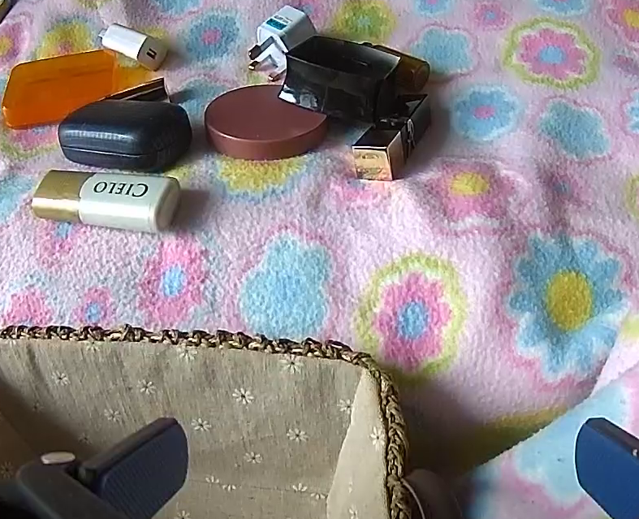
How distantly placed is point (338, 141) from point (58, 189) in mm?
162

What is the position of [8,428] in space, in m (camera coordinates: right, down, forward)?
(-0.170, 0.089, 0.288)

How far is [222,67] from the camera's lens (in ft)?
1.381

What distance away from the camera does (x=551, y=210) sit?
28.3cm

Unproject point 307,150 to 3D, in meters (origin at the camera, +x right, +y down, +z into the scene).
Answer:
(-0.007, -0.062, 0.342)

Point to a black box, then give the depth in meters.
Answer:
(343, 84), 0.340 meters

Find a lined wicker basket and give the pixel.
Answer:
[161, 341]

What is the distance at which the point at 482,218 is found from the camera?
277mm

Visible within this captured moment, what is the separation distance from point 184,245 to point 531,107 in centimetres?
22.1

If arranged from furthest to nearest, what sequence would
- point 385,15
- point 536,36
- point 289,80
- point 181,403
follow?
point 385,15, point 536,36, point 289,80, point 181,403

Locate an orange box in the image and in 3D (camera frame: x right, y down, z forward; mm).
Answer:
(63,88), at (-182, -120, 391)

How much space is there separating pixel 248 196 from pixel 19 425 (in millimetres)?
175

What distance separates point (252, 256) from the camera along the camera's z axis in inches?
11.60

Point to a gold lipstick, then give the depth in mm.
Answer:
[384, 149], 303 mm

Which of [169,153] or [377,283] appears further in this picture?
[169,153]

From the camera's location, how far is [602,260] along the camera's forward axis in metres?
0.265

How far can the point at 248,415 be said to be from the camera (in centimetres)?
26.6

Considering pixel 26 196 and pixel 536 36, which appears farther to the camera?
pixel 536 36

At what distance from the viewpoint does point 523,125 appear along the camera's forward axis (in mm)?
340

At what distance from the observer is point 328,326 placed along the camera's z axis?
0.890 feet

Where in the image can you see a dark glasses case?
(126, 134)

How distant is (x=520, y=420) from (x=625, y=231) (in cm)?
11.1

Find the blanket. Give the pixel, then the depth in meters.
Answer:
(534, 242), 0.271 meters
